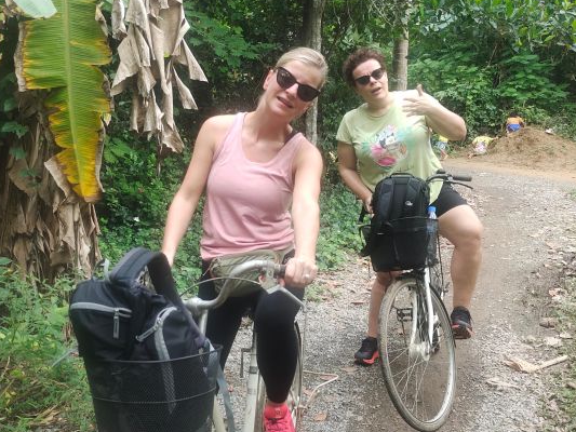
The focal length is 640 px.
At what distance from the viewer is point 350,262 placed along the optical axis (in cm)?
721

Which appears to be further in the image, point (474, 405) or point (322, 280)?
point (322, 280)

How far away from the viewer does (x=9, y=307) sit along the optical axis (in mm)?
3384

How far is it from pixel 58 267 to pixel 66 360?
0.73 meters

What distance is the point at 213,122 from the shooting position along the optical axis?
2.77 meters

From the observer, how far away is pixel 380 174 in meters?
4.17

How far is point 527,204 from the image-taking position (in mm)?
9842

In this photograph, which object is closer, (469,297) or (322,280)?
(469,297)

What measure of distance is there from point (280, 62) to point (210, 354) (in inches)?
52.6

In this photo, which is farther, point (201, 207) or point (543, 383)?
point (201, 207)

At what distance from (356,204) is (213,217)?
19.0 ft

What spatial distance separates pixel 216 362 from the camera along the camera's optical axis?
189 cm

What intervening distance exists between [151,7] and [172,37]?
0.21m

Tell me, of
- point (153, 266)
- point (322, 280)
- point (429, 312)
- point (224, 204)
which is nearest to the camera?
point (153, 266)

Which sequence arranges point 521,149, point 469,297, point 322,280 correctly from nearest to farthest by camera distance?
point 469,297
point 322,280
point 521,149

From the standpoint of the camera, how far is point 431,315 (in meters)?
3.78

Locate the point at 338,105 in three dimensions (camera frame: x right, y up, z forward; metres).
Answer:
(0.71, 1.58, 9.22)

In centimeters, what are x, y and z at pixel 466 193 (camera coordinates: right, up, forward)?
(289, 36, 1066)

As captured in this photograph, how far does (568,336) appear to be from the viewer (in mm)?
5012

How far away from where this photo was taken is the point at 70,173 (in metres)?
3.41

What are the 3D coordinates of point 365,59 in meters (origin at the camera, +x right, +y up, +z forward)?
(0.47, 0.96, 3.98)

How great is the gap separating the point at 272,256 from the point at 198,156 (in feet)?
1.78

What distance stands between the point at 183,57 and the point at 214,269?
163cm
